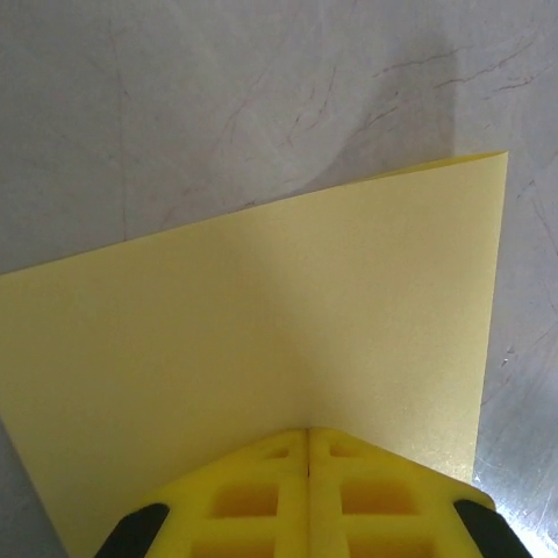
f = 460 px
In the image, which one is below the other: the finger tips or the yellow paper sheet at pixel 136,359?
the finger tips
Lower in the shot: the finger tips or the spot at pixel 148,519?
the spot at pixel 148,519
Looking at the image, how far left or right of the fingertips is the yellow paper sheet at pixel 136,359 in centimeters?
left 2.5
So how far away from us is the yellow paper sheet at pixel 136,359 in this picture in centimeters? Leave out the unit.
6.7
